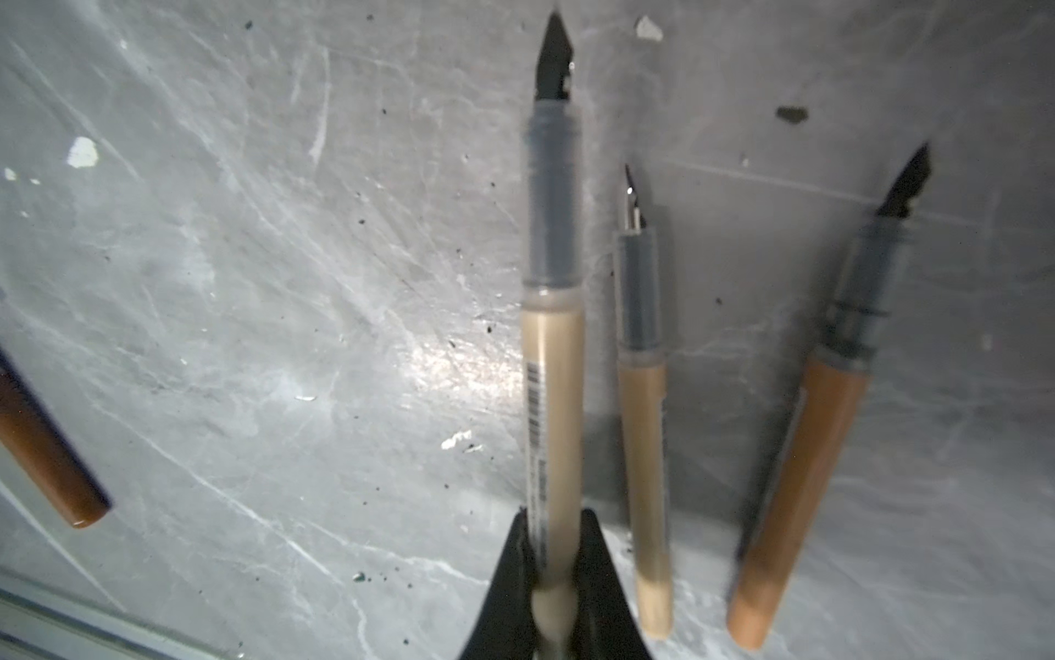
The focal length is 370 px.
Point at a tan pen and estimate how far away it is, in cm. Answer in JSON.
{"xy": [643, 363], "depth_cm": 9.2}
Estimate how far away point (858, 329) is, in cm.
8.5
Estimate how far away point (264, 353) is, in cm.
12.1
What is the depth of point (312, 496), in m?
0.132
